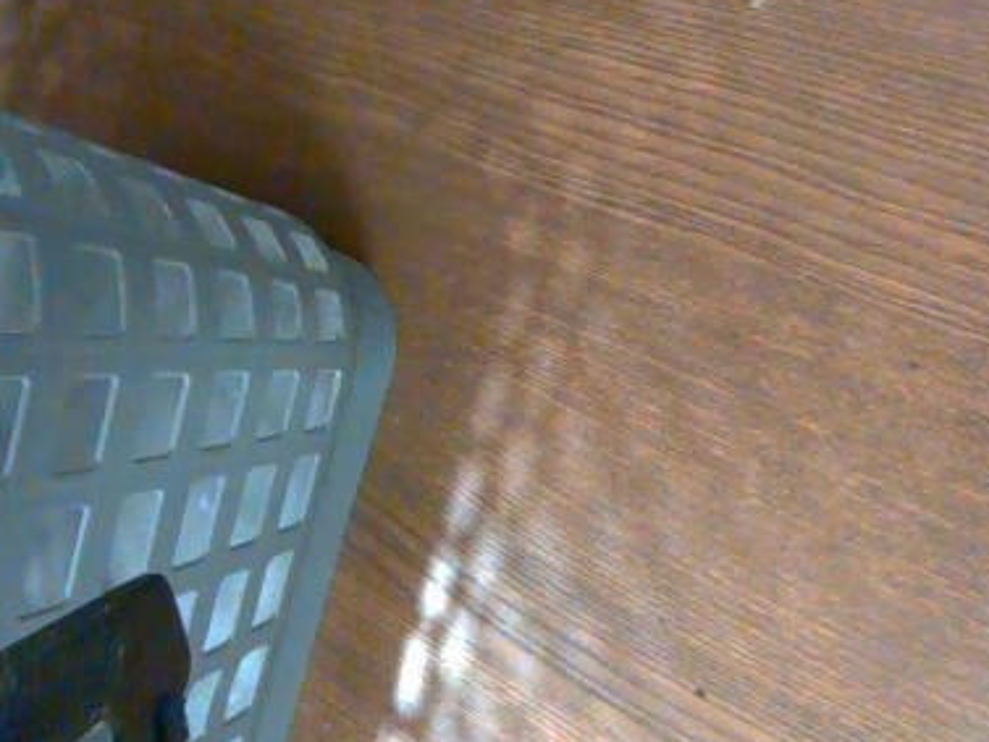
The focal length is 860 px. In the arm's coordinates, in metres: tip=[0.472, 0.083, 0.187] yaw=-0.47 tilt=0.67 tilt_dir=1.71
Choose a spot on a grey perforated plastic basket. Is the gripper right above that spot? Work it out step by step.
Grey perforated plastic basket: pixel (80, 342)
Going straight down, the gripper lands at: (855, 471)
Offset right in the picture ≈ -0.153 m
Offset up in the picture ≈ 0.034 m
Picture right, in the arm's axes = (cos(yaw), sin(yaw)) = (cos(-0.47), sin(-0.47)) = (0.892, -0.453)
Picture up, in the arm's axes = (-sin(yaw), cos(yaw)) = (0.453, 0.892)
Move = offset right × picture right + offset up × picture up = -0.153 × (0.892, -0.453) + 0.034 × (0.453, 0.892) = (-0.121, 0.100) m
New position = tip + move = (0.472, 0.083) + (-0.121, 0.100) = (0.351, 0.183) m
Distance to move = √((-0.121)² + 0.100²) = 0.157 m
Lined up (within 0.02 m)? 0.157 ≥ 0.02, so no
